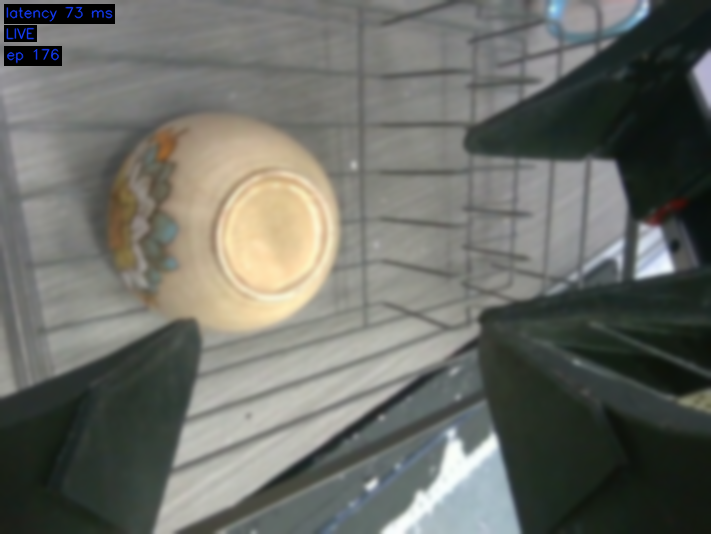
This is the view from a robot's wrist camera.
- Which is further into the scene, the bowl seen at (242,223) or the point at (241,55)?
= point at (241,55)
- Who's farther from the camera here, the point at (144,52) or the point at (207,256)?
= point at (144,52)
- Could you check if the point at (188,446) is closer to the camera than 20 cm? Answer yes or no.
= no
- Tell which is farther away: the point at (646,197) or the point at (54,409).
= point at (646,197)
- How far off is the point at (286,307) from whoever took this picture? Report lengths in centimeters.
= 22.5
